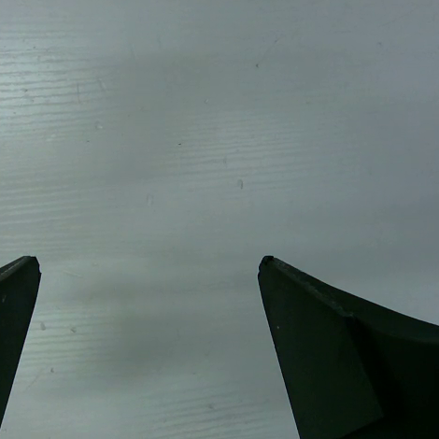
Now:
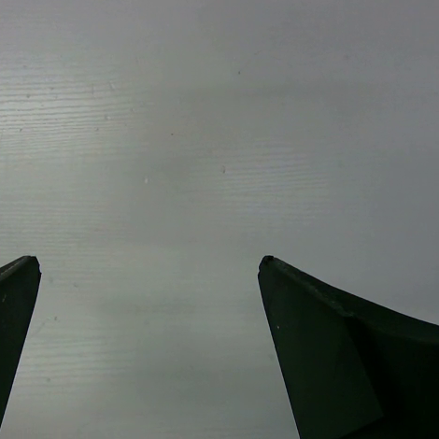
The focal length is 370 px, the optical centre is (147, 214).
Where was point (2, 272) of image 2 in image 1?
on the gripper
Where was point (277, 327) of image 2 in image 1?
on the gripper
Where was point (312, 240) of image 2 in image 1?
[338, 259]
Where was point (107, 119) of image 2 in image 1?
[99, 127]
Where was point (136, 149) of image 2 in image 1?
[137, 165]
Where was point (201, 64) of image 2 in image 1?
[210, 56]
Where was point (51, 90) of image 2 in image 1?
[25, 92]
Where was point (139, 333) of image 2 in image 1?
[150, 377]
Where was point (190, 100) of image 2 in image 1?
[198, 101]
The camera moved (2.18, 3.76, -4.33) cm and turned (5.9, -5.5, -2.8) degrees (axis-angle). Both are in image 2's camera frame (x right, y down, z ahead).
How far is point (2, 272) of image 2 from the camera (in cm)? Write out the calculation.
Match in image 1: it moves with the camera, so can't triangulate
Depth ≈ 12.2 cm
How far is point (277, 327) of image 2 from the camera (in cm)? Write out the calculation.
Match in image 1: it moves with the camera, so can't triangulate
Depth ≈ 12.7 cm
